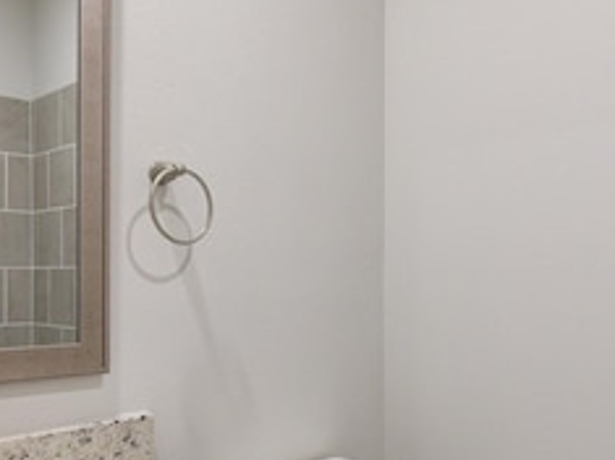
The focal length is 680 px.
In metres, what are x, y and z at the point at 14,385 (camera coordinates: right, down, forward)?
(-0.47, 0.25, 1.05)

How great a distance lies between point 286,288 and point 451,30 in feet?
2.46

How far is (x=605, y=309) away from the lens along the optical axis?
1.43 metres

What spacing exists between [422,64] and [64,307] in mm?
1085

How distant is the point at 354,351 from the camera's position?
1.70 meters

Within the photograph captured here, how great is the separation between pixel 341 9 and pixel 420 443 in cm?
109

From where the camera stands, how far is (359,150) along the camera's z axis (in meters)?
1.74

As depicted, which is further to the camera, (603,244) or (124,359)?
(603,244)

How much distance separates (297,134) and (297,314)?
0.41 metres

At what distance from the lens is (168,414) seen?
49.5 inches

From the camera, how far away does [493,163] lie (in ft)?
5.29

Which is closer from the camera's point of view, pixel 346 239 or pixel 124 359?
pixel 124 359

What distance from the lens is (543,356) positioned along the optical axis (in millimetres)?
1507

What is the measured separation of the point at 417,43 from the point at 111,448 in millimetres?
1219

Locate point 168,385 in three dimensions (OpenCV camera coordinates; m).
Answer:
(-0.27, 0.30, 1.26)

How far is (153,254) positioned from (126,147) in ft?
0.65

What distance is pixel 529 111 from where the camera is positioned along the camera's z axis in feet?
5.13

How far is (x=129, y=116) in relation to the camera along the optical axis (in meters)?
1.23

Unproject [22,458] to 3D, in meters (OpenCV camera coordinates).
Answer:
(-0.44, 0.36, 1.02)

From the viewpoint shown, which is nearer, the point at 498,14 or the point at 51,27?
the point at 51,27

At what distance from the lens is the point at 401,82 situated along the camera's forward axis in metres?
1.80
